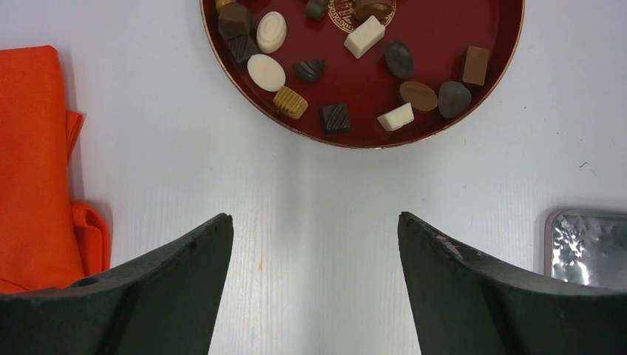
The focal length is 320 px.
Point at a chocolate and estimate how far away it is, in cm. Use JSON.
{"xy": [399, 58], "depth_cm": 29.4}
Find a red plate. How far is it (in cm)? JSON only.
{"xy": [441, 26], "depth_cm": 31.4}
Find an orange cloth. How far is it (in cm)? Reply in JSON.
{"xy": [55, 242], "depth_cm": 27.3}
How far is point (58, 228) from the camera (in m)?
0.273
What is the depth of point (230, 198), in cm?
30.0
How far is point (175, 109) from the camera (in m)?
0.304
